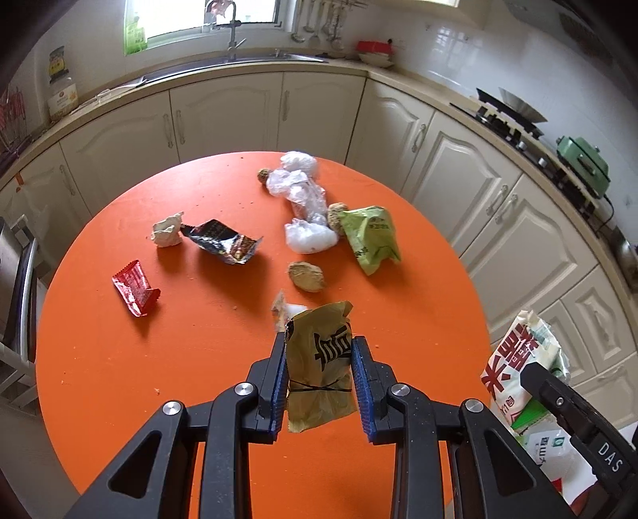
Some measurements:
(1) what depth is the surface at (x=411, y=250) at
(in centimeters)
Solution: 31.4 centimeters
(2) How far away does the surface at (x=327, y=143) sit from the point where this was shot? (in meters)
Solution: 1.103 meters
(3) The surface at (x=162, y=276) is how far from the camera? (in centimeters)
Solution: 22.6 centimeters
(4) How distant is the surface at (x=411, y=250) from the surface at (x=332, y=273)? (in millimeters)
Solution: 124 millimeters
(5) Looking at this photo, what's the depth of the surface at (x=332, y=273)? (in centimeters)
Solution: 26.4 centimeters
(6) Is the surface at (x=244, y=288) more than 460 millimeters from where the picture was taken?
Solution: no
